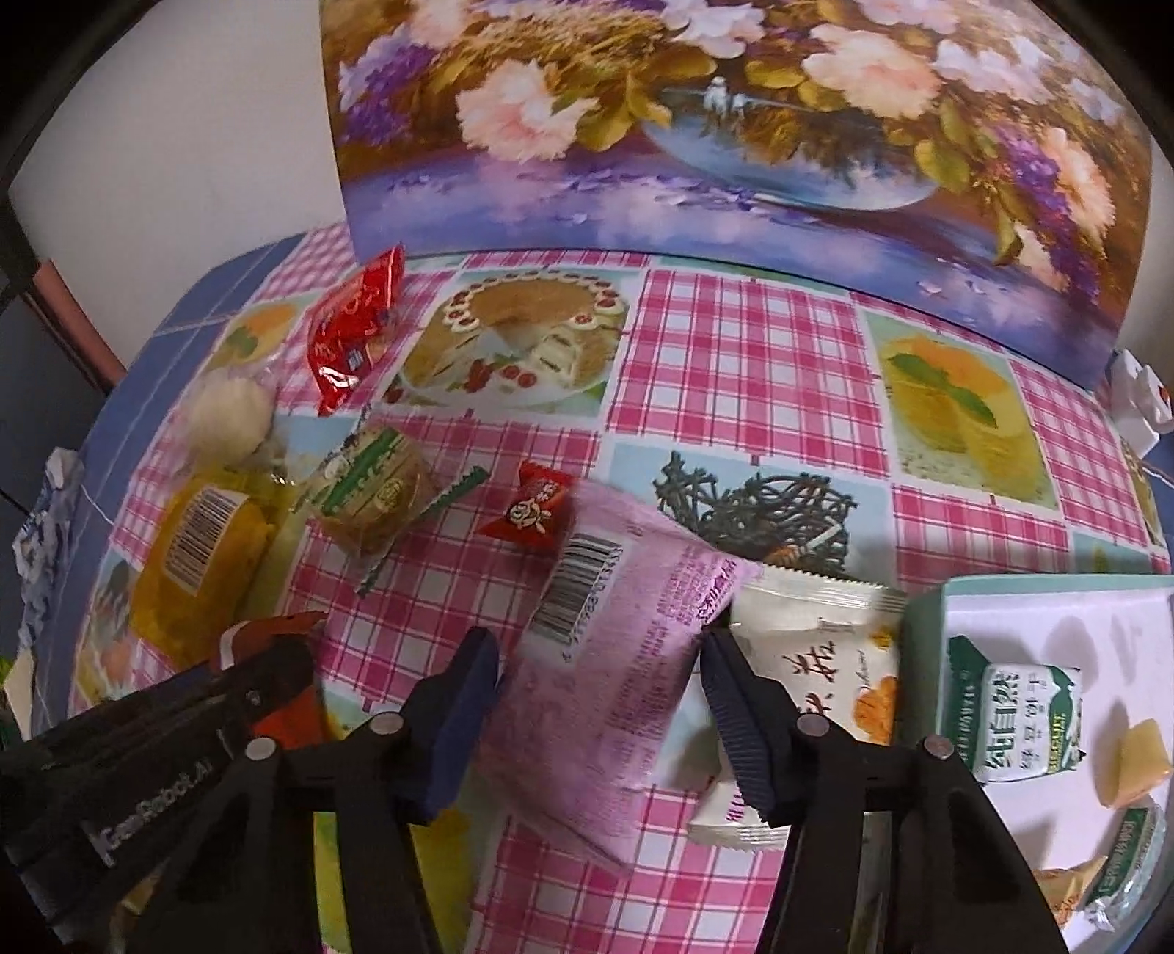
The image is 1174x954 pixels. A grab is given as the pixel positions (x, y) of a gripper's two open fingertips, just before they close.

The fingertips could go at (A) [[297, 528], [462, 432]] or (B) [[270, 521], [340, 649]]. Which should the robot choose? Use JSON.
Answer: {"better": "A", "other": "misses"}

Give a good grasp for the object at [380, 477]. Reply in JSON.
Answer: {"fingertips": [[325, 568], [447, 439]]}

